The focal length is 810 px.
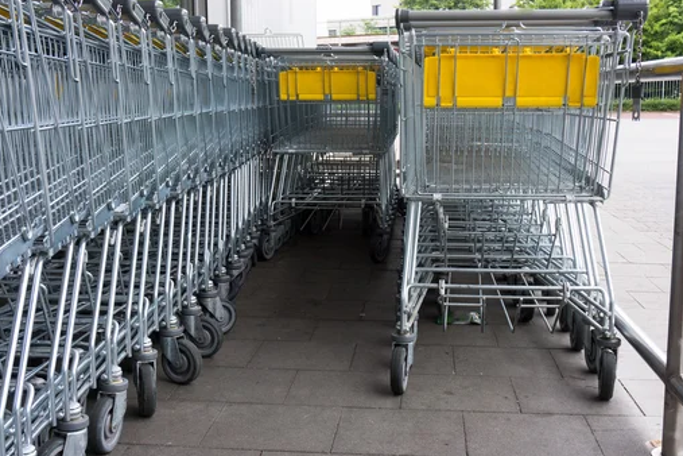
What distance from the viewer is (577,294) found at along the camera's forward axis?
13.1ft

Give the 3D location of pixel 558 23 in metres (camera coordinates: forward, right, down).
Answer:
(3.86, 1.03, -0.97)

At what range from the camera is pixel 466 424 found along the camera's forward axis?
10.8 feet

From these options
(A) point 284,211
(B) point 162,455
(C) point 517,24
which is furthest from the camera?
(A) point 284,211

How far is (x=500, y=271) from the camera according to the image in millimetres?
3748

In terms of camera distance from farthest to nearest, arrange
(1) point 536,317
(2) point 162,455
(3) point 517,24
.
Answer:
(1) point 536,317 > (3) point 517,24 > (2) point 162,455

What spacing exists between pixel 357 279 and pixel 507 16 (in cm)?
262

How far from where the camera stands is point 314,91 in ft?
19.6

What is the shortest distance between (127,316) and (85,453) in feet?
1.80

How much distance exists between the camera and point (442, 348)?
4.25 meters

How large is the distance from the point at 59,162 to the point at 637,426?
245 centimetres

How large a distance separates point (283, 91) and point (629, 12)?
9.75 ft

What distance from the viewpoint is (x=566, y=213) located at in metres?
4.23

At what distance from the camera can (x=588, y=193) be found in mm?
3576

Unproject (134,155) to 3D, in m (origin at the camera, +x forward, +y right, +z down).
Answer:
(3.50, -0.89, -0.31)

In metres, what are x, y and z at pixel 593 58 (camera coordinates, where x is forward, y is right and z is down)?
(3.43, 1.06, -0.71)

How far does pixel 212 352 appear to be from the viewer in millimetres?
4074

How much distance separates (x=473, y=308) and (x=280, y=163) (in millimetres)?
2176

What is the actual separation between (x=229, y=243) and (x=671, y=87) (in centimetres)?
269

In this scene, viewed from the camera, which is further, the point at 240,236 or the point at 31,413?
the point at 240,236

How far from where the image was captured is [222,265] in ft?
15.4

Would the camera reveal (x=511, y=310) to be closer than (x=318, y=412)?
No

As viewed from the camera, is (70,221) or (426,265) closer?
(70,221)
